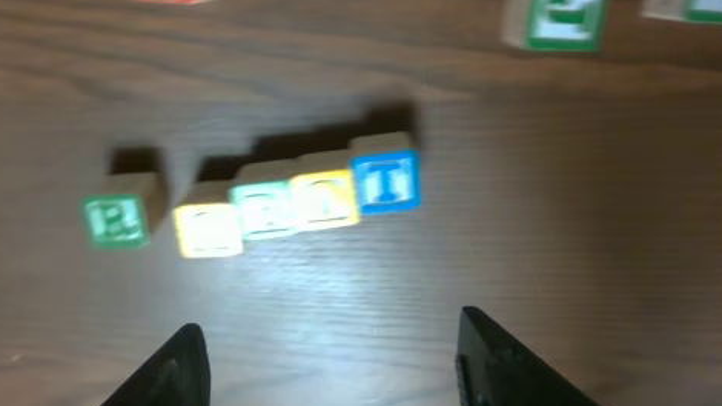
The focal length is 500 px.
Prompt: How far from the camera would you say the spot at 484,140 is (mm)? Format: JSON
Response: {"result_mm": 265}

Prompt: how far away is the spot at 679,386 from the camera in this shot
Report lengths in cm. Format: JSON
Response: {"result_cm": 33.7}

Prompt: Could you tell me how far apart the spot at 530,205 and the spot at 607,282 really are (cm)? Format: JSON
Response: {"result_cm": 7.0}

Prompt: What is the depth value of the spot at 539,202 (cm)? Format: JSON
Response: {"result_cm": 28.1}

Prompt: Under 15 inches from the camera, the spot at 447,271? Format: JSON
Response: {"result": true}

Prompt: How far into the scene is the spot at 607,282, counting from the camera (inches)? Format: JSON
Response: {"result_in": 11.9}

